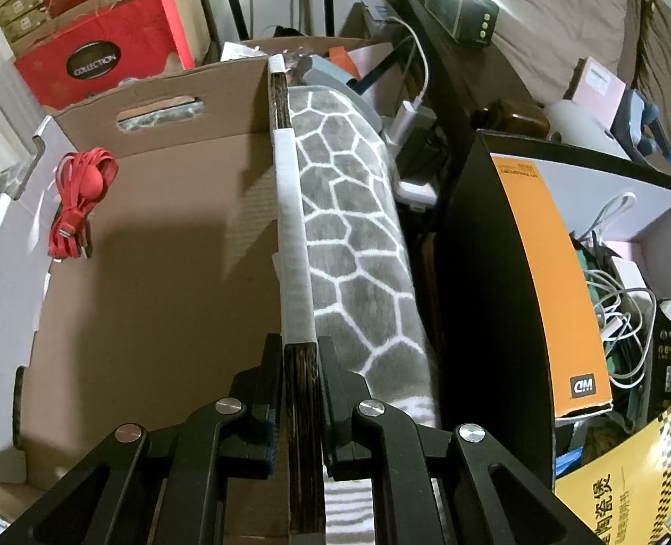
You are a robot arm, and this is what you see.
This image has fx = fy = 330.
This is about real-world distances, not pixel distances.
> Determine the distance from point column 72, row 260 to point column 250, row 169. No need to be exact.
It comes to 13 centimetres.
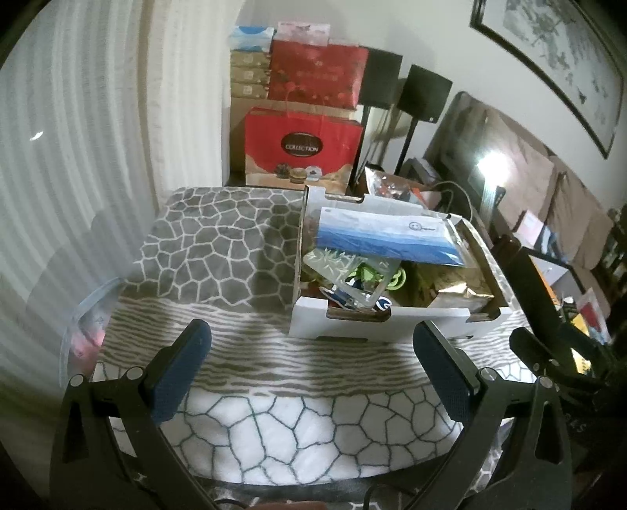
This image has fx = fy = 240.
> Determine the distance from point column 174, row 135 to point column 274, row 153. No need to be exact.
It comes to 33 centimetres.
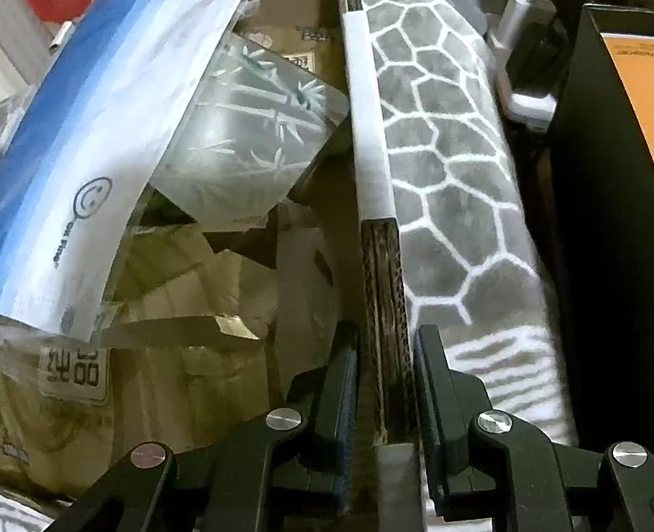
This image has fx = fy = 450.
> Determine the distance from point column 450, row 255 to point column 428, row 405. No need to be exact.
It comes to 9 centimetres.
